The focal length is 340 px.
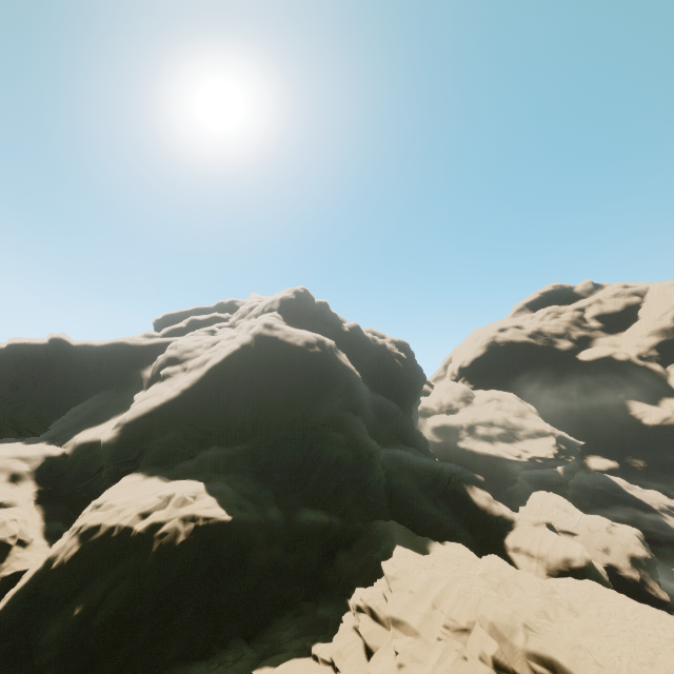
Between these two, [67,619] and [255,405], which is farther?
[255,405]

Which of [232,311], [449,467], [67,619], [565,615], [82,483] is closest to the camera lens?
[67,619]

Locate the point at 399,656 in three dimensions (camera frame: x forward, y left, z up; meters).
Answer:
(12.72, -2.36, -12.06)

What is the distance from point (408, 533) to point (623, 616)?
41.4ft

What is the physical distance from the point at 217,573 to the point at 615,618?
22761 mm

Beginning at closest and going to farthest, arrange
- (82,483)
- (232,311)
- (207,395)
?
(82,483) < (207,395) < (232,311)

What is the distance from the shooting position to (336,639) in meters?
14.4

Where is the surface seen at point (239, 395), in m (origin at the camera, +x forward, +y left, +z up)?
(32.06, 9.27, -5.56)

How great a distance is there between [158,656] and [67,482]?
16.3 meters

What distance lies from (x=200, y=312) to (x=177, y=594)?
48.0 metres

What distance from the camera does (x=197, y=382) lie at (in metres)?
31.0

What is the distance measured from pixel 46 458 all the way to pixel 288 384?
1952cm

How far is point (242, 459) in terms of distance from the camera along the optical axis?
91.1 ft

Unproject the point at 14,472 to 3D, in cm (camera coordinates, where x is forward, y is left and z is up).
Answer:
(2319, 2221, -931)

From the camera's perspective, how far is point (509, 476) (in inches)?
2731

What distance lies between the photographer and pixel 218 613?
17609 mm

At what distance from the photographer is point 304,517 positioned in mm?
24172

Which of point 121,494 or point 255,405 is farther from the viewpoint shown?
point 255,405

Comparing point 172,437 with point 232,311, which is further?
point 232,311

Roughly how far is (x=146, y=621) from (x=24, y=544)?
1034 cm

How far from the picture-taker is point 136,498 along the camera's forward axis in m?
20.0

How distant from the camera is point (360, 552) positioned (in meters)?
23.0

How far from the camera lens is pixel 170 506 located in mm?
19219
